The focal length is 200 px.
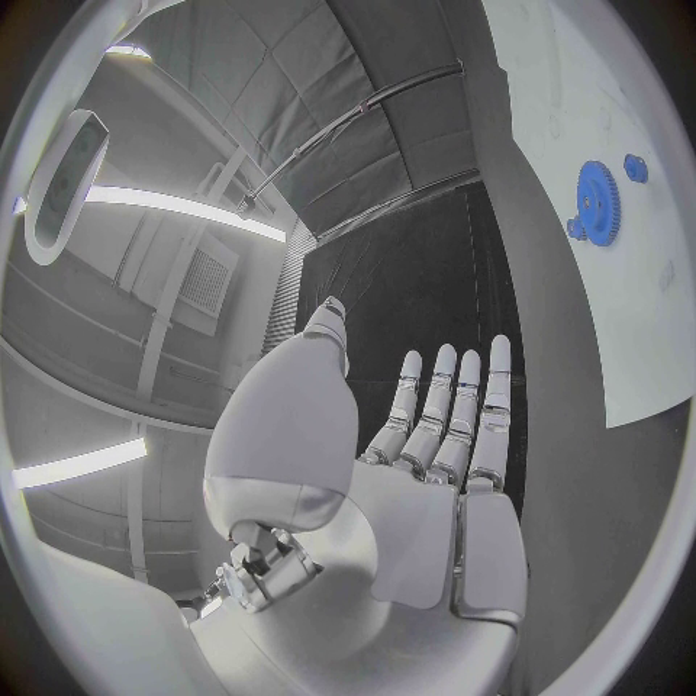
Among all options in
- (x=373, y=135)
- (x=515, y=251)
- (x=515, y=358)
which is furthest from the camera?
(x=373, y=135)

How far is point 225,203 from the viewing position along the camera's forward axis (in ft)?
5.811

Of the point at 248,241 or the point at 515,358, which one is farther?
the point at 248,241

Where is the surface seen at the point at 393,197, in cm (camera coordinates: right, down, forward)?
(26.9, -75.9, 109.2)

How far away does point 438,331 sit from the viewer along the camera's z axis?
74.0 centimetres

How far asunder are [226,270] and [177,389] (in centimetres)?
108.7

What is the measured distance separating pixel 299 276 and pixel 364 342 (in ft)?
2.777

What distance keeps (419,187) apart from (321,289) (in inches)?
31.03

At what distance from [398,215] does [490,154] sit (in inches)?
26.13

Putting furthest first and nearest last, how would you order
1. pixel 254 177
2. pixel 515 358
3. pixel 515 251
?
pixel 254 177 > pixel 515 358 > pixel 515 251

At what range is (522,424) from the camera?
50.3cm

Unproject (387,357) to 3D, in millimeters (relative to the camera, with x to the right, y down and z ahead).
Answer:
(158, 30, 836)

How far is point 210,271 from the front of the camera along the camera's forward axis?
1.658 meters

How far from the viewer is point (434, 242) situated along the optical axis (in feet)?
2.679

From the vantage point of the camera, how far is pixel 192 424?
140.9 centimetres

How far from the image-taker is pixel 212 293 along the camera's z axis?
5.506ft

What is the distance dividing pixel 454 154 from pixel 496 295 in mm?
685

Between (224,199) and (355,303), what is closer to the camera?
(355,303)

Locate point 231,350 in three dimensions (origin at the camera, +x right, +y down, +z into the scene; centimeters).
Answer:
(-122.5, 1.4, 180.6)

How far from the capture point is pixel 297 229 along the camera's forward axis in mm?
1762

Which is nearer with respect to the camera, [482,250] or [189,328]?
[482,250]

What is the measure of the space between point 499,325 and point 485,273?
0.593 ft

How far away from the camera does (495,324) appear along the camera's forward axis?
0.619 m
